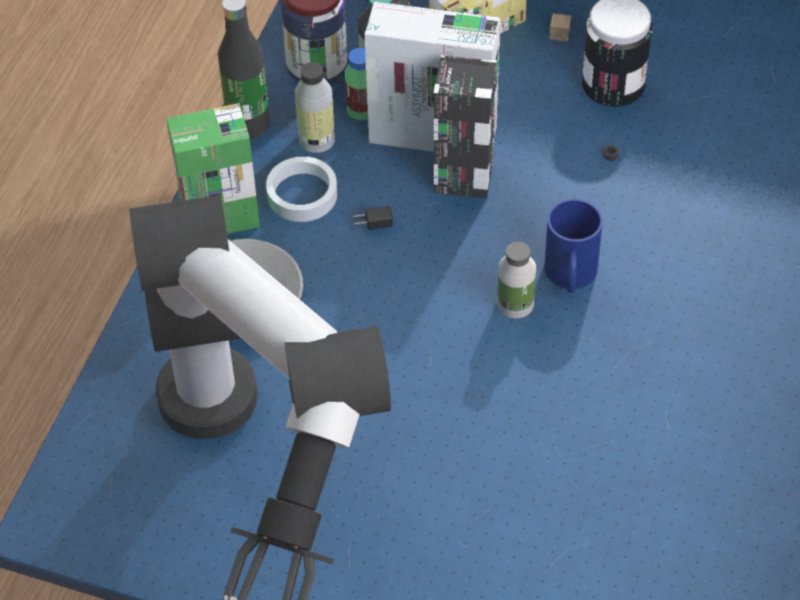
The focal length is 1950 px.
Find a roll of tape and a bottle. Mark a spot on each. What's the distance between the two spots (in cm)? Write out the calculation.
Roll of tape: at (301, 168), depth ≈ 264.1 cm
Bottle: at (314, 109), depth ≈ 260.3 cm
Gap in the image plane ≈ 7.9 cm
Depth gap = 264.1 - 260.3 = 3.8 cm
Straight-line distance = sqrt(gap in the image plane^2 + depth gap^2) = sqrt(7.9^2 + 3.8^2) = 8.8 cm
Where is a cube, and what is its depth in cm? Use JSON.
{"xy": [560, 27], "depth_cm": 277.3}
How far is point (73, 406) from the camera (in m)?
2.425
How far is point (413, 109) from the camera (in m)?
2.609
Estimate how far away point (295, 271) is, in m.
2.520
